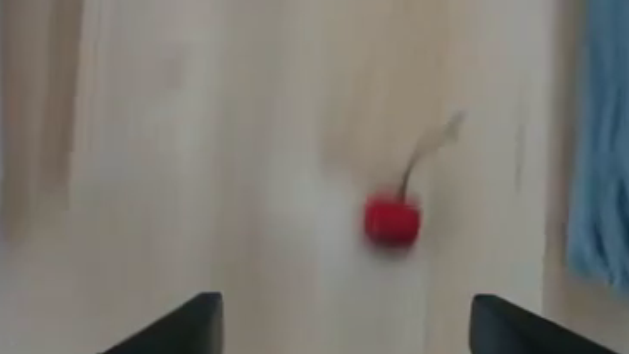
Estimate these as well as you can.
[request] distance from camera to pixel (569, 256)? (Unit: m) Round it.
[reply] 0.21 meters
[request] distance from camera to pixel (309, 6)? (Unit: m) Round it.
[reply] 0.22 meters
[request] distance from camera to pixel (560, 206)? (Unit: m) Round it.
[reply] 0.22 meters
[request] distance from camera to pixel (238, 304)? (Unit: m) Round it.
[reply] 0.20 meters
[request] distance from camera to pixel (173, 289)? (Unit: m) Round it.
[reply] 0.20 meters
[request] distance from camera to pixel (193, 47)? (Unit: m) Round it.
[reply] 0.21 meters
